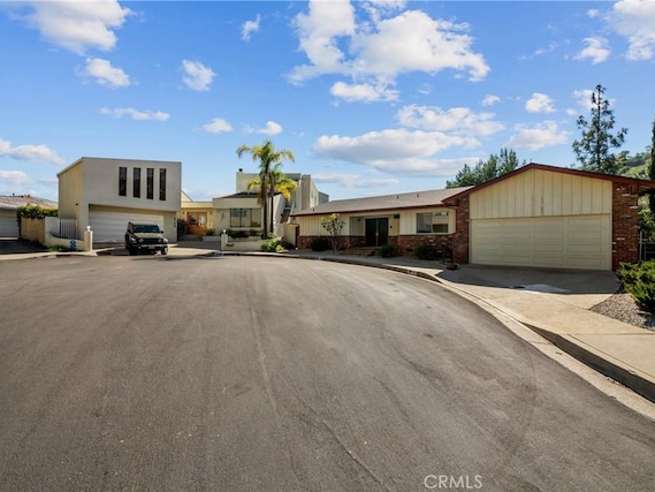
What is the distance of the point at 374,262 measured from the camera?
62.0 ft

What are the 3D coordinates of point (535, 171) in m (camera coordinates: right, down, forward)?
(8.10, -2.90, 15.26)

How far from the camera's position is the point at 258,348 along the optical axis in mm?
5384

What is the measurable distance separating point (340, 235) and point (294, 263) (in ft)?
26.7

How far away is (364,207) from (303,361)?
20.3 m

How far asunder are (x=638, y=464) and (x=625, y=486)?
42 cm

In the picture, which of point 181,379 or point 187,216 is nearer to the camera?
point 181,379

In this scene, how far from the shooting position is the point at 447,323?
281 inches

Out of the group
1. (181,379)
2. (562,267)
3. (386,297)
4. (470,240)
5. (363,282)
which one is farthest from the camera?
(470,240)

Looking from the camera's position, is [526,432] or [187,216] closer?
[526,432]

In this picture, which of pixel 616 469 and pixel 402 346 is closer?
pixel 616 469

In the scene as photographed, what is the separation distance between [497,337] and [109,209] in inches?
1263

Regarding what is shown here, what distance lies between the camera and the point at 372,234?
2595 centimetres

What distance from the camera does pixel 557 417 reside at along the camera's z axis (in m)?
3.79

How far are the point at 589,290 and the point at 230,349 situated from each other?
9.69 metres

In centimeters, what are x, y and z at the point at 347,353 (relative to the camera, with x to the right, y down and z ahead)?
(27, 145, 534)

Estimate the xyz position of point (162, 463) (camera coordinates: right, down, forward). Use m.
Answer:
(-1.21, 1.60, 2.90)

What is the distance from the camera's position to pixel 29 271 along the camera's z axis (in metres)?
13.9

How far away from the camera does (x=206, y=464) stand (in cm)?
289

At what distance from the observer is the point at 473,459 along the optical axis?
3047mm

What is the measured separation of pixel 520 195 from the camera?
15.5 meters

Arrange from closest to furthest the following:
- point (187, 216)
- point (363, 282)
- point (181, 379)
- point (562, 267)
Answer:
point (181, 379) → point (363, 282) → point (562, 267) → point (187, 216)

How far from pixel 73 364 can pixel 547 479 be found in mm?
4988
